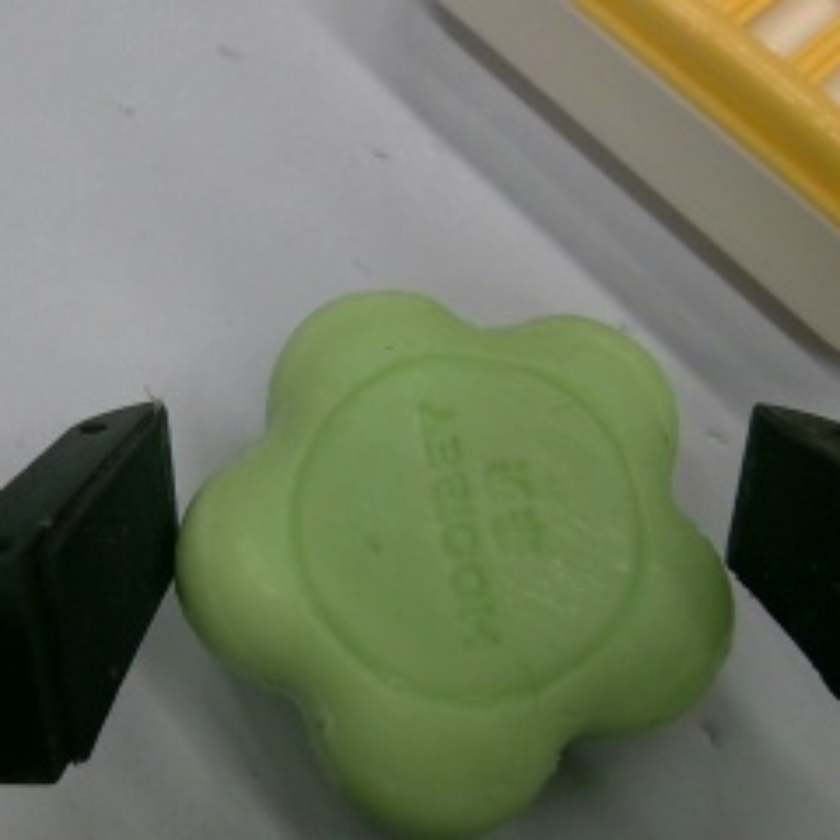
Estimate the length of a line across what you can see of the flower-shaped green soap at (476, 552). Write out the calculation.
Actual size ≈ 5.8 cm
Edge pixels: (286, 352), (643, 727)
Size in pixels = √((643 - 286)² + (727 - 352)²) = 518 px
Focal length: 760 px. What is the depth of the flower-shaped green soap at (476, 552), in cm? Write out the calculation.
Distance = focal length · actual size / size in pixels = 760 · 5.8 / 518 = 8.5 cm
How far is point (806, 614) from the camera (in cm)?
8.3
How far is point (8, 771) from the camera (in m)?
0.07
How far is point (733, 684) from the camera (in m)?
0.11
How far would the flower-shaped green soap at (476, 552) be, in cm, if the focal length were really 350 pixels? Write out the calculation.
Distance = focal length · actual size / size in pixels = 350 · 5.8 / 518 = 3.9 cm
